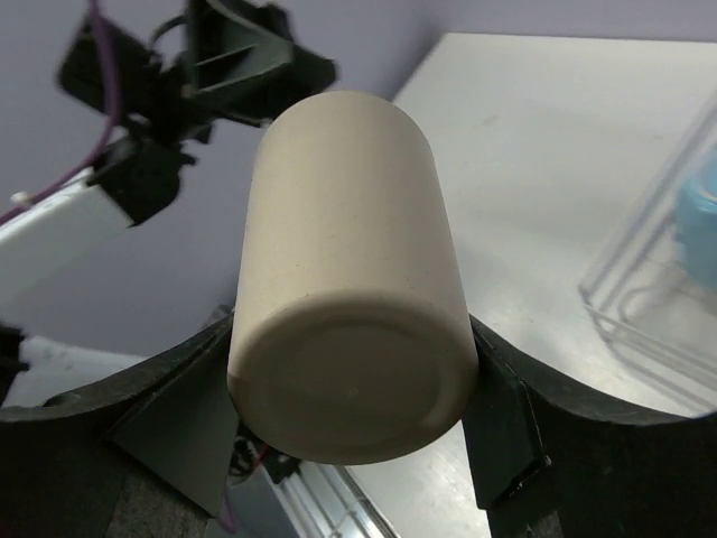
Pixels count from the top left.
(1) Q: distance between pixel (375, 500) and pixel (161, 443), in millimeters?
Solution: approx 493 millimeters
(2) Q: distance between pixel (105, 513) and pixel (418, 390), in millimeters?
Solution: approx 67 millimeters
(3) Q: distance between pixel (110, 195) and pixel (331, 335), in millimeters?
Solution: approx 372 millimeters
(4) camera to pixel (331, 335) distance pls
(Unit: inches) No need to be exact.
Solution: About 4 inches from the camera.
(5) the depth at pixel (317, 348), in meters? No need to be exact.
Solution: Estimated at 0.10 meters.
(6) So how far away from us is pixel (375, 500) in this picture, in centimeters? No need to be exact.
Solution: About 52 centimeters from the camera.
